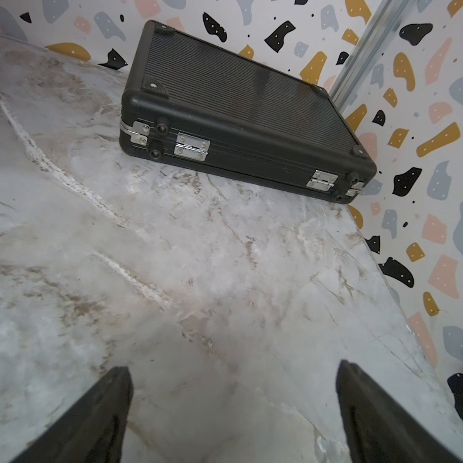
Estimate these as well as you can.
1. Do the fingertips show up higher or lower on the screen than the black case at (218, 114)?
lower
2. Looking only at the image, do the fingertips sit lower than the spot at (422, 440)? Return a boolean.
false
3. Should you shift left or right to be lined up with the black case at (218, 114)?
left
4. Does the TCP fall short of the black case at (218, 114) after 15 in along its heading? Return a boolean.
false
